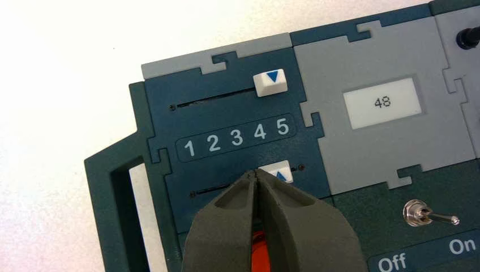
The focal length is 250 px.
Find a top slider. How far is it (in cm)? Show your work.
Location: (271, 83)
Endpoints: (255, 86), (286, 79)
Span in the image = √((286 - 255)² + (86 - 79)²) = 32 px
Physical span ≈ 1.9 cm
Distance = focal length × physical span / span in the image = 250 × 1.9 / 32 = 14.8 cm
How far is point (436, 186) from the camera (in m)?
0.156
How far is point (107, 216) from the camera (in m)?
0.151
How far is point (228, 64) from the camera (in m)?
0.158
